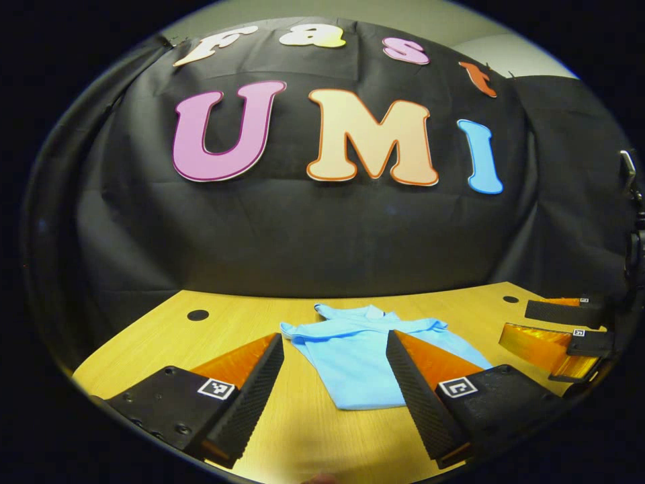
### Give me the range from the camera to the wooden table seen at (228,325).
38.4 centimeters from the camera.

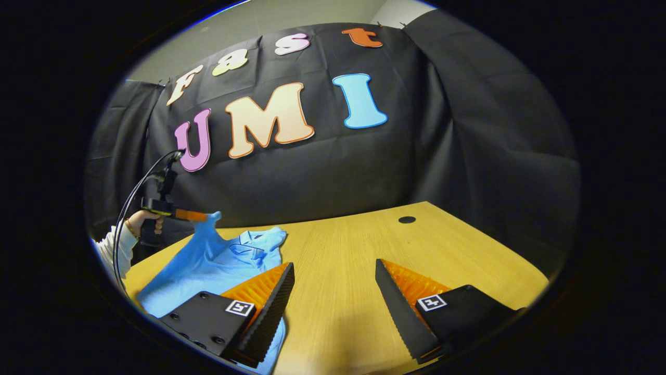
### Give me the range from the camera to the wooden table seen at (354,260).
32.8 centimeters from the camera.

